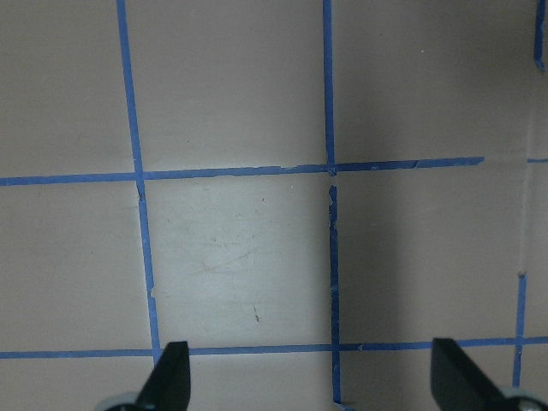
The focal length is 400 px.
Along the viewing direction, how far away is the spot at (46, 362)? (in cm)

53.4 centimeters

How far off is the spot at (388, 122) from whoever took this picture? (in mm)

471 millimeters

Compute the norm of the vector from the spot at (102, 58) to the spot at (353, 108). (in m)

0.300 meters

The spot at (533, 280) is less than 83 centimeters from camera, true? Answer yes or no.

Yes

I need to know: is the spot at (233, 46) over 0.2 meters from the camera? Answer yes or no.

Yes

